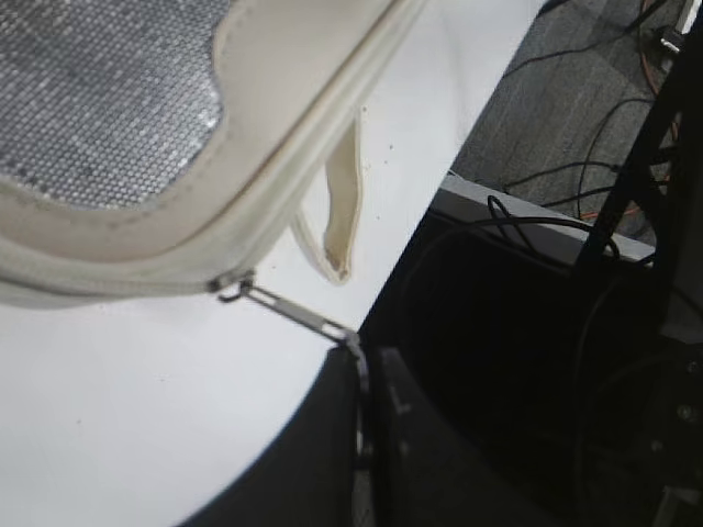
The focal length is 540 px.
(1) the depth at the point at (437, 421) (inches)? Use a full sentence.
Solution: From the viewpoint of this photo, the point at (437, 421) is 3.5 inches away.
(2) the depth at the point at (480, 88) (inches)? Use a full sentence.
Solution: From the viewpoint of this photo, the point at (480, 88) is 11.8 inches away.
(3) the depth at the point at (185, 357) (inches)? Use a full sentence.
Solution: From the viewpoint of this photo, the point at (185, 357) is 9.9 inches away.
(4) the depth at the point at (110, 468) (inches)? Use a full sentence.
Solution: From the viewpoint of this photo, the point at (110, 468) is 10.0 inches away.
